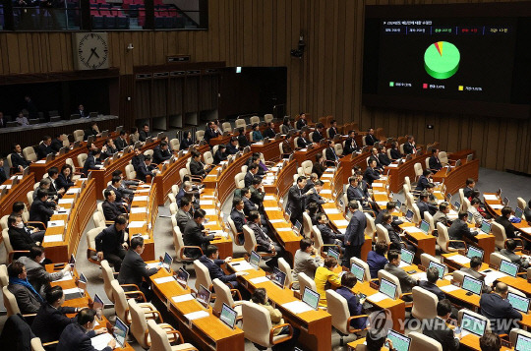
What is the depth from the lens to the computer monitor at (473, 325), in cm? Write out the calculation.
Edges: (460, 320), (486, 327)
Real size parallel to the image plane ~ 32.4 cm
Size in the image = sqrt((486 - 460)**2 + (327 - 320)**2) = 27 px
Focal length ~ 610 px
Distance = focal length * real size / size in the image = 610 * 32.4 / 27 = 732.0 cm
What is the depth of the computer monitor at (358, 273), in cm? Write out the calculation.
Edges: (358, 263), (358, 280)
Real size parallel to the image plane ~ 24.9 cm
Size in the image = 280 - 263 = 17 px
Distance = focal length * real size / size in the image = 610 * 24.9 / 17 = 893.5 cm
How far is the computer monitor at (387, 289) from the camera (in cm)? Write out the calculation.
Edges: (379, 285), (396, 292)
Real size parallel to the image plane ~ 25.5 cm
Size in the image = sqrt((396 - 379)**2 + (292 - 285)**2) = 18 px
Distance = focal length * real size / size in the image = 610 * 25.5 / 18 = 864.2 cm
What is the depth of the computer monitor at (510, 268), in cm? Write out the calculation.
Edges: (500, 264), (518, 272)
Real size parallel to the image plane ~ 31.3 cm
Size in the image = sqrt((518 - 500)**2 + (272 - 264)**2) = 20 px
Distance = focal length * real size / size in the image = 610 * 31.3 / 20 = 954.6 cm
